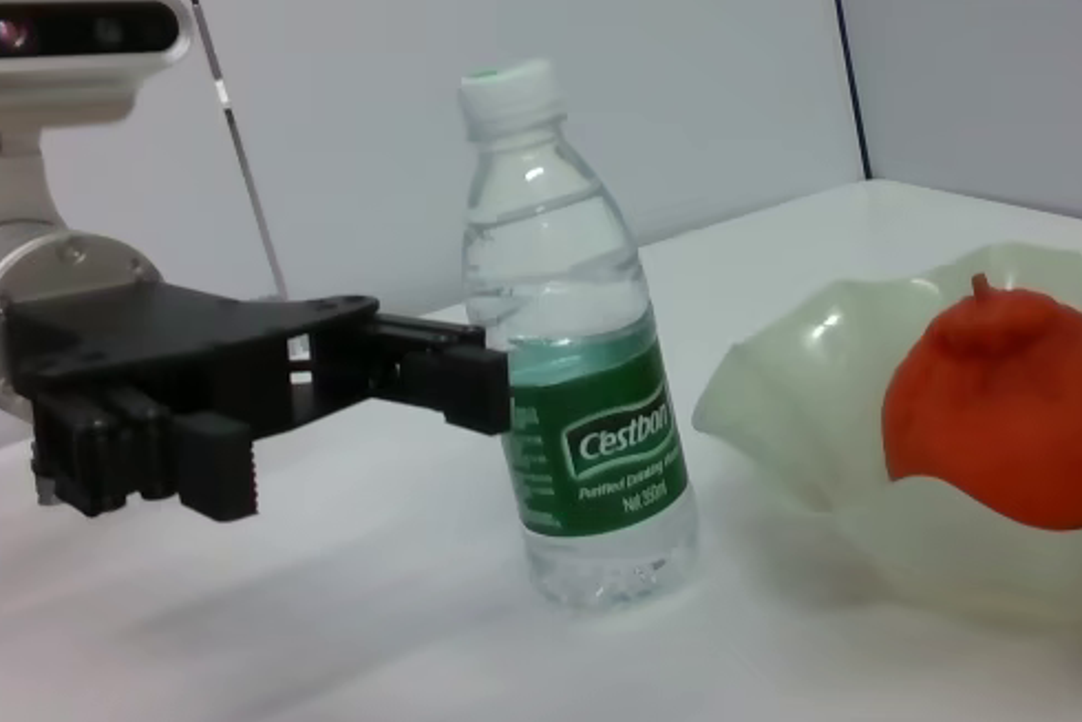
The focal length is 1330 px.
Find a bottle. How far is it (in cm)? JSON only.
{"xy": [584, 407], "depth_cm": 42.1}
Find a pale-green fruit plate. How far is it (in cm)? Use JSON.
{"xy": [815, 387], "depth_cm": 49.8}
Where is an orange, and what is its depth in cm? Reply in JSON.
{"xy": [1025, 407], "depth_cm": 42.2}
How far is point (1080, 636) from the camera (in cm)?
37.4
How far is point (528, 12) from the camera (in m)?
0.841
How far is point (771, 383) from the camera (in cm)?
48.2
